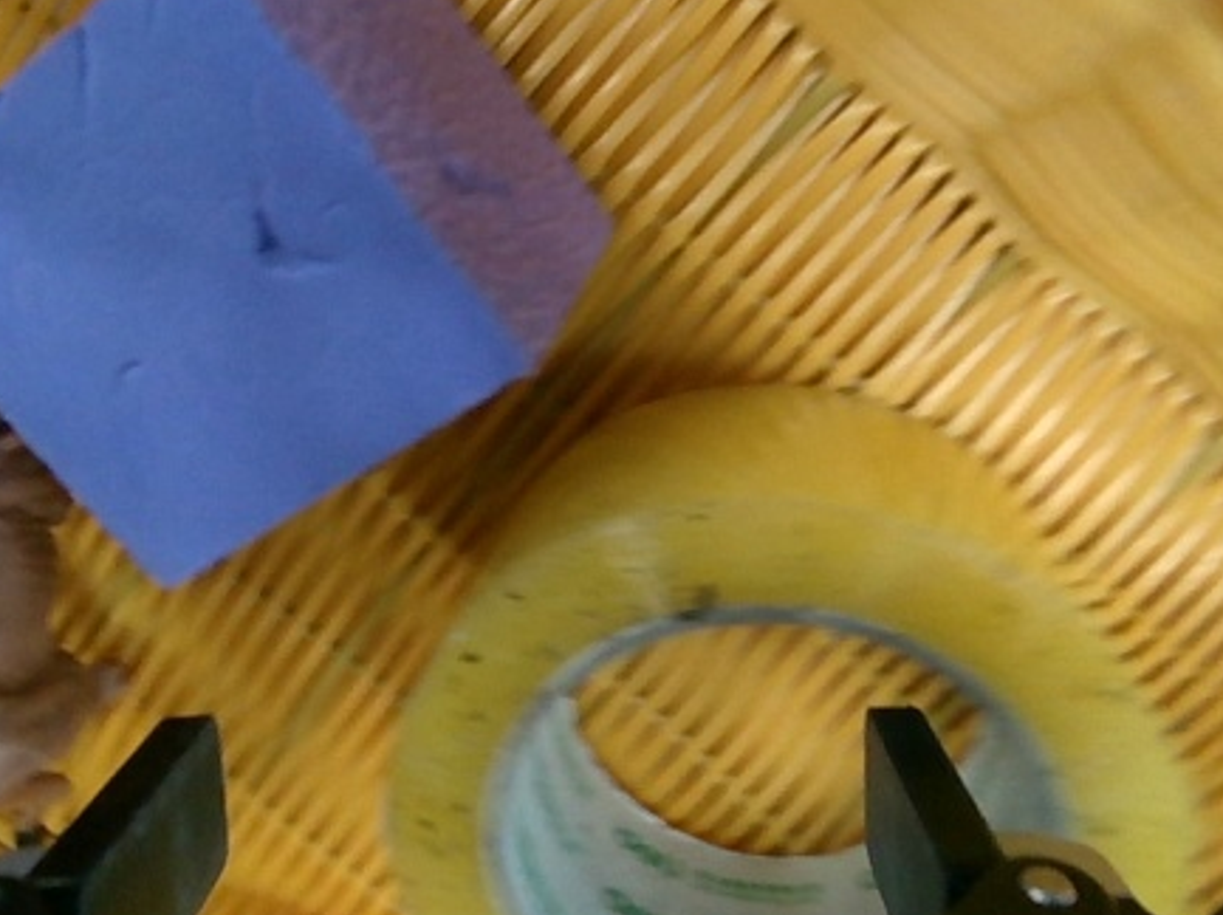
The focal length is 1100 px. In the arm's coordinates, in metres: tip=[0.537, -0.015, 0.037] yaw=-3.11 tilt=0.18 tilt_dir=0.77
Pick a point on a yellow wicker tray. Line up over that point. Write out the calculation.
Yellow wicker tray: at (987, 105)
Going straight down, the gripper lands at: (547, 727)
Error right in the picture ≈ 0.060 m
Error up in the picture ≈ 0.091 m
Picture right, in the arm's axes = (cos(yaw), sin(yaw)) = (cos(-3.11), sin(-3.11)) = (-1.000, -0.032)
Picture up, in the arm's axes = (-sin(yaw), cos(yaw)) = (0.032, -1.000)
Move = error right × picture right + error up × picture up = 0.060 × (-1.000, -0.032) + 0.091 × (0.032, -1.000) = (-0.057, -0.093) m
Goal = tip + move = (0.537, -0.015) + (-0.057, -0.093) = (0.480, -0.108) m
Distance to move = √((-0.057)² + (-0.093)²) = 0.109 m
Lined up before moving (within 0.02 m)? 0.109 ≥ 0.02, so no
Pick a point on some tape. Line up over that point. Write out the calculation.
Tape: at (823, 509)
Going straight down, the gripper lands at: (547, 727)
Error right in the picture ≈ 0.038 m
Error up in the picture ≈ 0.042 m
Picture right, in the arm's axes = (cos(yaw), sin(yaw)) = (cos(-3.11), sin(-3.11)) = (-1.000, -0.032)
Picture up, in the arm's axes = (-sin(yaw), cos(yaw)) = (0.032, -1.000)
Move = error right × picture right + error up × picture up = 0.038 × (-1.000, -0.032) + 0.042 × (0.032, -1.000) = (-0.037, -0.043) m
Goal = tip + move = (0.537, -0.015) + (-0.037, -0.043) = (0.500, -0.058) m
Distance to move = √((-0.037)² + (-0.043)²) = 0.057 m
Lined up before moving (within 0.02 m)? 0.057 ≥ 0.02, so no
